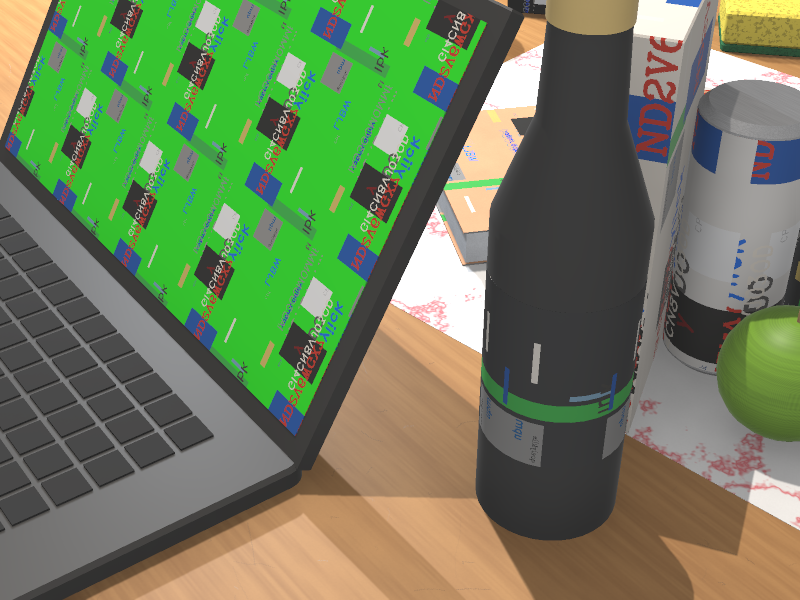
the can @ x=734, y=217 range from camera ... 21.4 inches.
the bottle @ x=565, y=286 depth ... 17.2 inches.
deeper of pixel x=557, y=86 and pixel x=223, y=417 ... Pixel x=223, y=417.
pixel x=283, y=325 depth ... 21.5 inches.
distance pixel x=531, y=325 to the can @ x=734, y=217 ... 5.6 inches.
Euclidean pixel x=120, y=138–the bottle @ x=565, y=286 ... 12.2 inches.
